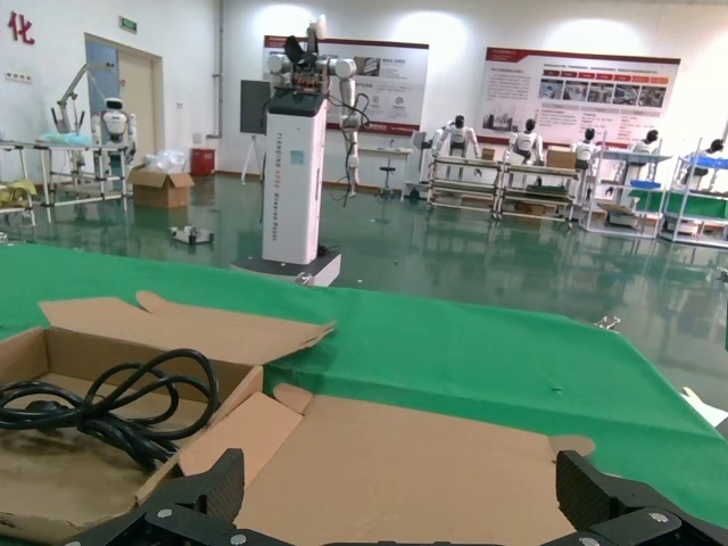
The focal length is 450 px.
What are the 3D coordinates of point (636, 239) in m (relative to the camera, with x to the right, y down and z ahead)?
(3.531, -0.475, 5.782)

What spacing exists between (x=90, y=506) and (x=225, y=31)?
7768 millimetres

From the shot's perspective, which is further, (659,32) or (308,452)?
(659,32)

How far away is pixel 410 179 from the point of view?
670.7 centimetres

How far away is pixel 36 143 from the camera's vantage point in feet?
14.135

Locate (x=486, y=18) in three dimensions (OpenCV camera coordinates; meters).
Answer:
(1.649, -3.539, 6.081)

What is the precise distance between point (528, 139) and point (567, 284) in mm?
3247

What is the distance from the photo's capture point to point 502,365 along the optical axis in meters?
0.579

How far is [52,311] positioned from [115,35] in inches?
267.89

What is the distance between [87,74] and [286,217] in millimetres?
4806

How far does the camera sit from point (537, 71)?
6108 millimetres

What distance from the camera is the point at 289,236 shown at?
261.1 centimetres

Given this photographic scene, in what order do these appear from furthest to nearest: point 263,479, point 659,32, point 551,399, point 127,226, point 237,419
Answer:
point 659,32 > point 127,226 > point 551,399 > point 237,419 > point 263,479

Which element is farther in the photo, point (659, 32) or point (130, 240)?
point (659, 32)

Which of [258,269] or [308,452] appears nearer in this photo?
[308,452]

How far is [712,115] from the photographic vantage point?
5.807 meters

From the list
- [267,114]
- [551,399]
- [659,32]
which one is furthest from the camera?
[659,32]

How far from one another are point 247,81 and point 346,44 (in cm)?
155.9

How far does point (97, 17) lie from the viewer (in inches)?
218.03

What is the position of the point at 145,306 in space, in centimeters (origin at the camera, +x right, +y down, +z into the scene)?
(-32.0, 4.5, 64.1)

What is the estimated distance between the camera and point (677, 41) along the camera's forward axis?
571.7 centimetres

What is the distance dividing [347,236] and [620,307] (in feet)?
8.398

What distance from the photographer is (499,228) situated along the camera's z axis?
5.734m
